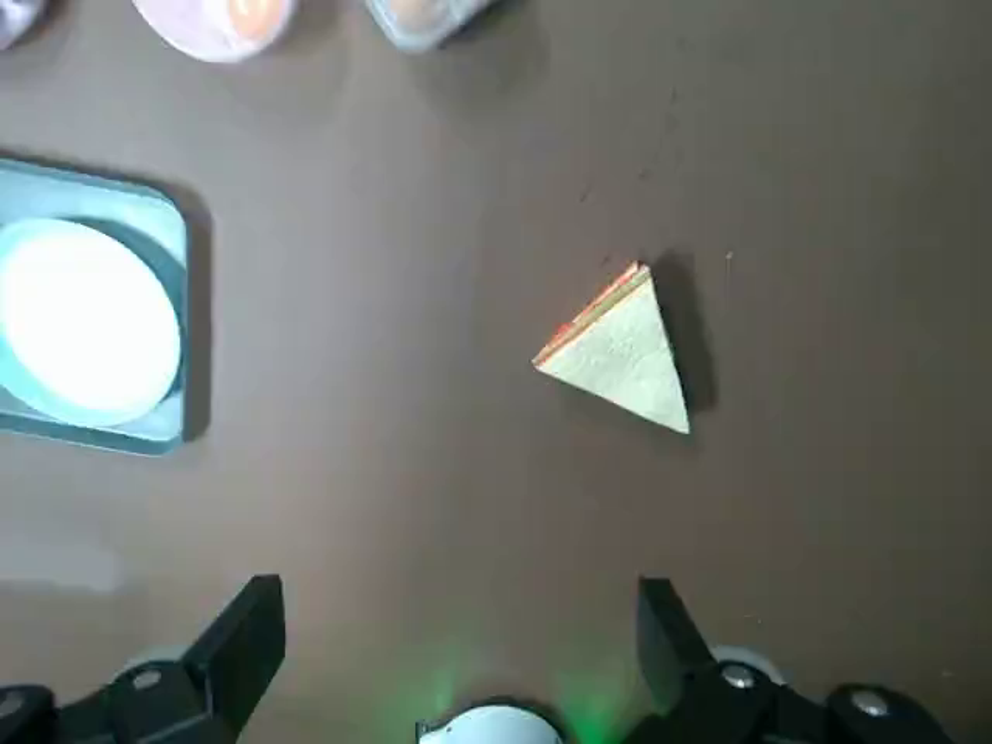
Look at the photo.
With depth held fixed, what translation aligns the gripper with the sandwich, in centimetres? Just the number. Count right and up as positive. (+10.7, +3.7)
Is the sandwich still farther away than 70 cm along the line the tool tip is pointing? no
